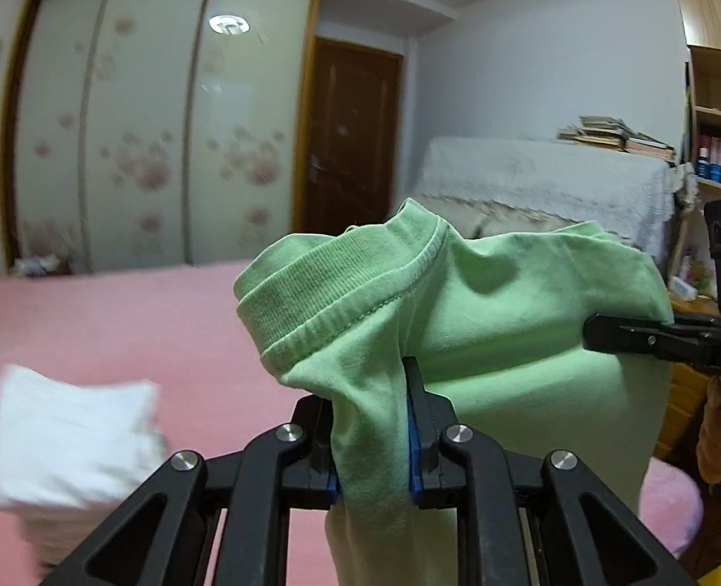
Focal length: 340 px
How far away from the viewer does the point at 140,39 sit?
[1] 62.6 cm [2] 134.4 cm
2
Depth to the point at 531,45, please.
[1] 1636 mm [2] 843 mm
1
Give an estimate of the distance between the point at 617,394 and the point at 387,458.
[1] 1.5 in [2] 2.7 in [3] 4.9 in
3
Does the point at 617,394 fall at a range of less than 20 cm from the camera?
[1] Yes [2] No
1
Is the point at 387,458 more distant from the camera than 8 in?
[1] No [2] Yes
1
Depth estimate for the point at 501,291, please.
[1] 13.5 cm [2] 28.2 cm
1
